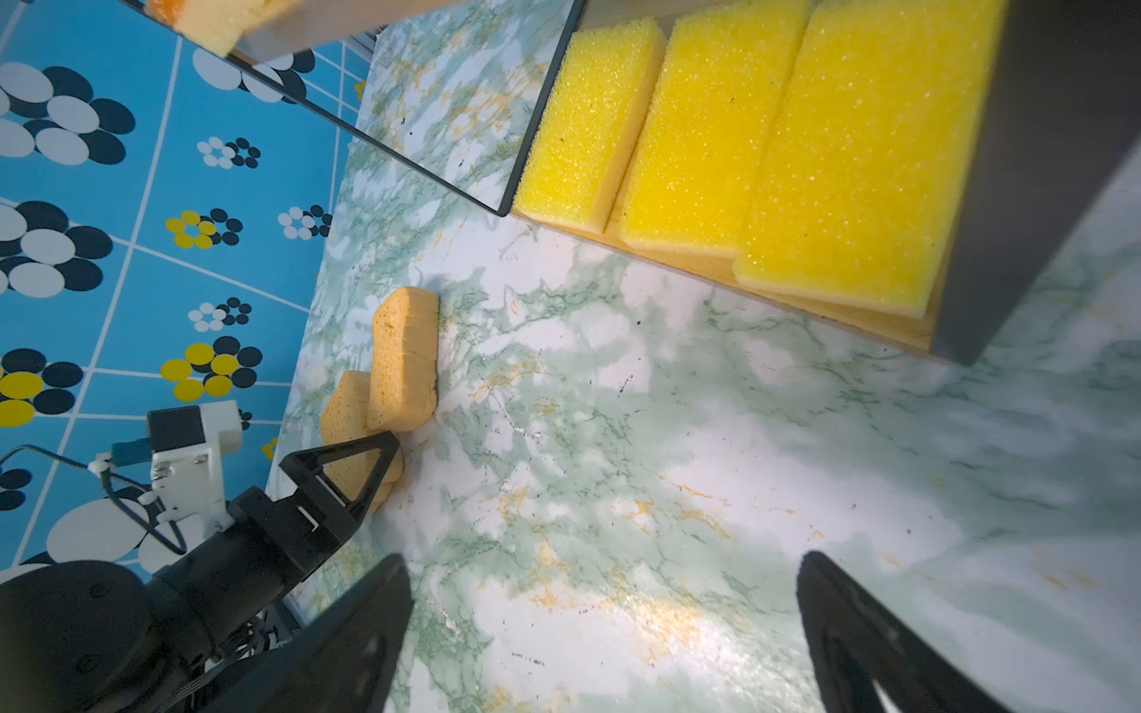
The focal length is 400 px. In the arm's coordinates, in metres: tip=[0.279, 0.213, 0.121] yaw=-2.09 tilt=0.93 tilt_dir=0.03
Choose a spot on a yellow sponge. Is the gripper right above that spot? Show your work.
Yellow sponge: at (877, 127)
Spot straight below the gripper: (739, 525)
Gap right in the picture ≈ 0.076 m
Gap up in the picture ≈ 0.138 m
Picture right, in the arm's axes = (cos(yaw), sin(yaw)) = (cos(-2.09), sin(-2.09)) = (-0.496, -0.868)
Picture up, in the arm's axes = (-sin(yaw), cos(yaw)) = (0.868, -0.496)
Move = gap right * picture right + gap up * picture up = 0.076 * (-0.496, -0.868) + 0.138 * (0.868, -0.496) = (0.082, -0.134) m
Target = tip + move = (0.279, 0.213) + (0.082, -0.134) = (0.361, 0.079) m
Distance to move = sqrt(0.082^2 + (-0.134)^2) = 0.157 m
Lined up (within 0.02 m)? 0.157 >= 0.02, so no
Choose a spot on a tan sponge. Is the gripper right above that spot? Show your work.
Tan sponge: at (406, 322)
Spot straight below the gripper: (739, 525)
Gap right in the picture ≈ -0.255 m
Gap up in the picture ≈ 0.136 m
Picture right, in the arm's axes = (cos(yaw), sin(yaw)) = (cos(-2.09), sin(-2.09)) = (-0.496, -0.868)
Picture up, in the arm's axes = (-sin(yaw), cos(yaw)) = (0.868, -0.496)
Move = gap right * picture right + gap up * picture up = -0.255 * (-0.496, -0.868) + 0.136 * (0.868, -0.496) = (0.245, 0.154) m
Target = tip + move = (0.279, 0.213) + (0.245, 0.154) = (0.524, 0.367) m
Distance to move = sqrt(0.245^2 + 0.154^2) = 0.289 m
Lined up (within 0.02 m)? 0.289 >= 0.02, so no
